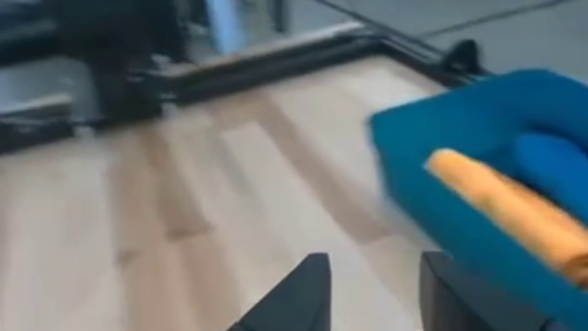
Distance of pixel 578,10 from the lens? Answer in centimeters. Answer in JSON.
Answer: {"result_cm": 318.6}
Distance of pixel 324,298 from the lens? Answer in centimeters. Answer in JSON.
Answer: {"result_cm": 8.5}
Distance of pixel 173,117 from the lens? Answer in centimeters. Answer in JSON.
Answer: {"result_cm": 65.0}
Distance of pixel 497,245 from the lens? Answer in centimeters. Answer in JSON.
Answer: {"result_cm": 30.4}
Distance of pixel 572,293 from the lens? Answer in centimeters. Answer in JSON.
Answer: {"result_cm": 25.8}
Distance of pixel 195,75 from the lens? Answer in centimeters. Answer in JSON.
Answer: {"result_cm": 72.2}
